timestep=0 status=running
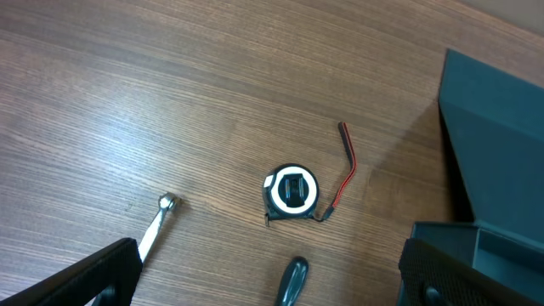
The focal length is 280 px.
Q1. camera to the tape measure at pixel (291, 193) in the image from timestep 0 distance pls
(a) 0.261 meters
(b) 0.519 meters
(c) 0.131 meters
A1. a

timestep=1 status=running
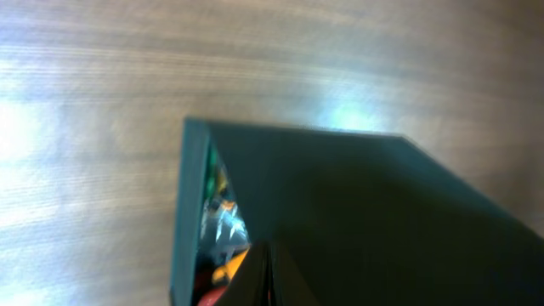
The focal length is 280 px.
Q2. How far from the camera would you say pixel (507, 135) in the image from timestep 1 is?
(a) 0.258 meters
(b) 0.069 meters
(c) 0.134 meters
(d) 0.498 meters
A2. d

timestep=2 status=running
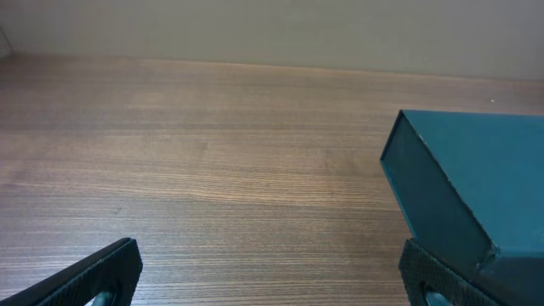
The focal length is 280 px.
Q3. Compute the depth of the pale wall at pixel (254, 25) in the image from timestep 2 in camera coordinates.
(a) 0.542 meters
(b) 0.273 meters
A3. a

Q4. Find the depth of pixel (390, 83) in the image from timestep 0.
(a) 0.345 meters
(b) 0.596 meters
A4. a

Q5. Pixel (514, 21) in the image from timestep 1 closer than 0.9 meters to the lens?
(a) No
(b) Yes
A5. b

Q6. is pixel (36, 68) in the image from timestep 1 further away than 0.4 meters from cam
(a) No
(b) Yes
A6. a

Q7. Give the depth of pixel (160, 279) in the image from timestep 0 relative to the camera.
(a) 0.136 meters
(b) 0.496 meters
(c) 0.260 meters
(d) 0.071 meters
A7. c

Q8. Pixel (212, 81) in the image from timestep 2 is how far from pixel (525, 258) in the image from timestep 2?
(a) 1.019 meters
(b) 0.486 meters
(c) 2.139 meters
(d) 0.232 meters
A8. b

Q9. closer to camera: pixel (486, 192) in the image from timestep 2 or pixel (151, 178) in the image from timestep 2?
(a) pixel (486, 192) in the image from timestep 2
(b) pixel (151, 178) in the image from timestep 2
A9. a

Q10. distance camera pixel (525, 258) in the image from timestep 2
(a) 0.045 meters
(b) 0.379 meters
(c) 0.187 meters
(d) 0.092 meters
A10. c

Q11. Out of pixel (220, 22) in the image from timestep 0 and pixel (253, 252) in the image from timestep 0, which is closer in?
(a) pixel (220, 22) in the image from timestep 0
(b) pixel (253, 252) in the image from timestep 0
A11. b

